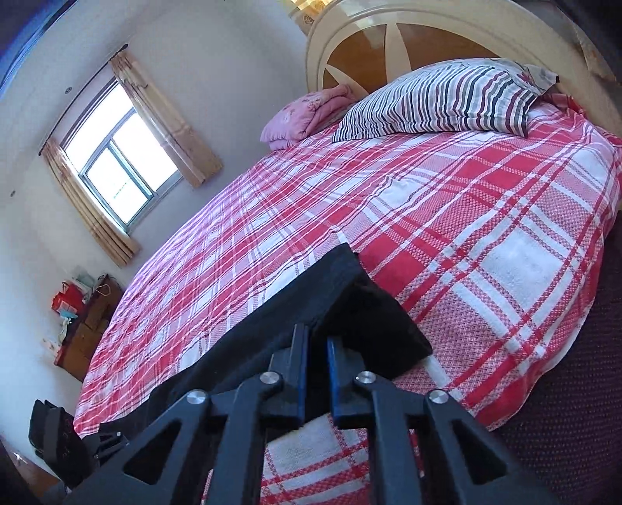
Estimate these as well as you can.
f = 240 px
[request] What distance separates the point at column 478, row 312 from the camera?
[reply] 4 inches
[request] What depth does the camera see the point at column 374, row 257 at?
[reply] 7 inches
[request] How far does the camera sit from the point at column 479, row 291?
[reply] 4 inches
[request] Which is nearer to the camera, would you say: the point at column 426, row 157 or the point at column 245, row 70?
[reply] the point at column 426, row 157
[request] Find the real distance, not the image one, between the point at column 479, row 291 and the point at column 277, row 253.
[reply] 11 inches
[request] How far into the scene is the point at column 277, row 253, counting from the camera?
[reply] 14 inches
